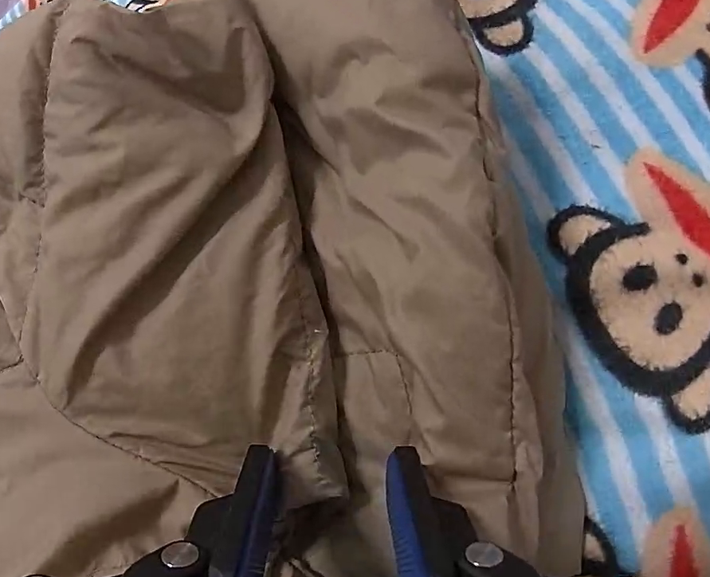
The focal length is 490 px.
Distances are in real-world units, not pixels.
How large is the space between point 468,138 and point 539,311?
0.044 meters

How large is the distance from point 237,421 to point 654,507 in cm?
11.9

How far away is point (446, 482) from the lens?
0.338ft

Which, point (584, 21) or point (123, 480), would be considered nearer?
point (123, 480)

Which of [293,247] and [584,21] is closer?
[293,247]

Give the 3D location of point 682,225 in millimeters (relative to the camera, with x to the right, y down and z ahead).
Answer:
(98, -21, 122)

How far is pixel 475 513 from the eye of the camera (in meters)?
0.098

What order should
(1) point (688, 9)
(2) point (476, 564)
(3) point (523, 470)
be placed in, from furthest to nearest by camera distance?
(1) point (688, 9)
(3) point (523, 470)
(2) point (476, 564)

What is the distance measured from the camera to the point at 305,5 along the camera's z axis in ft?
0.436

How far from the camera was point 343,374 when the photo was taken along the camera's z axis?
0.124 m

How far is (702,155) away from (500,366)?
0.100 meters

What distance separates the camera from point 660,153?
0.422 ft

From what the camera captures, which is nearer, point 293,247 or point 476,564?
point 476,564

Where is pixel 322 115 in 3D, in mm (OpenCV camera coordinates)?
(-9, -48, 131)

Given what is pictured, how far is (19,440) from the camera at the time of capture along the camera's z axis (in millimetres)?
118

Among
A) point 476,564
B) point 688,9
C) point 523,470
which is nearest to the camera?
point 476,564

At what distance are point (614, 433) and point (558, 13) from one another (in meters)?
0.145

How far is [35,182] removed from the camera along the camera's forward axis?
0.418ft

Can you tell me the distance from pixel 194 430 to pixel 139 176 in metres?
0.067

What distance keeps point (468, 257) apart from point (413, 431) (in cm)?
4.2

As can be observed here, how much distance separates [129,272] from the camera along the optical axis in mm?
112

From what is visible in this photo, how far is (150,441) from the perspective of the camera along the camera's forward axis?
0.376ft

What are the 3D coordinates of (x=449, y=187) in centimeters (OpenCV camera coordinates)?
(2.1, -2.3, 10.8)
